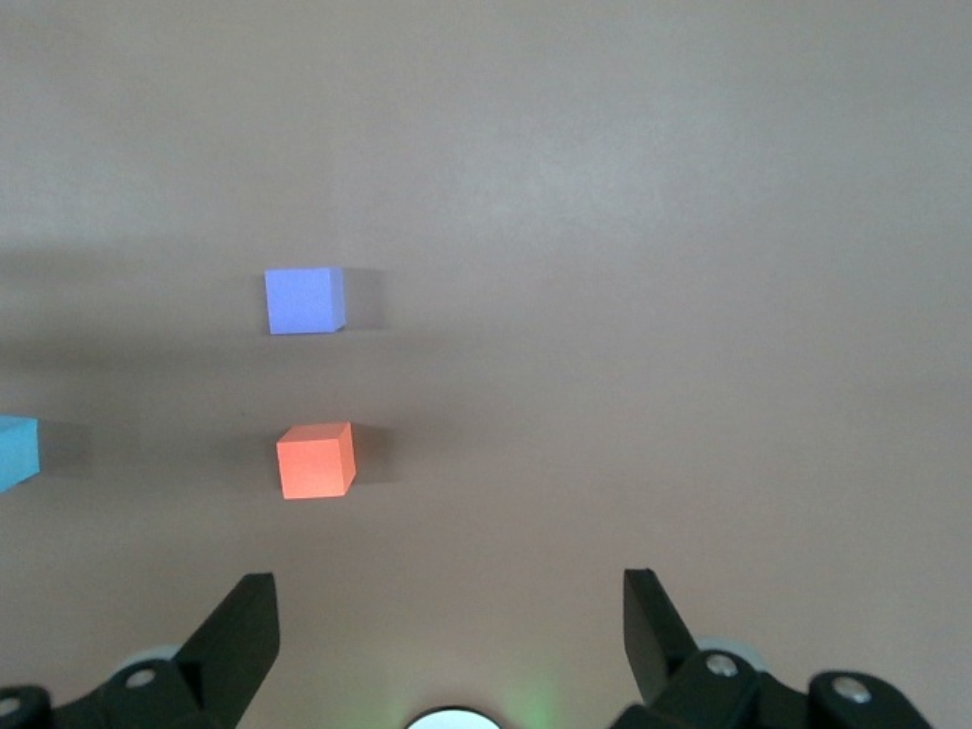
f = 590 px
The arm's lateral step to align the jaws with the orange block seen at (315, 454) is 16 centimeters left.
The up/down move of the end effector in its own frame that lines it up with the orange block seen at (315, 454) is 7 centimeters down.
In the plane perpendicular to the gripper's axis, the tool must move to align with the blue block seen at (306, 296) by 16 centimeters left and 8 centimeters up.
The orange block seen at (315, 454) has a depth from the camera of 58 centimeters.
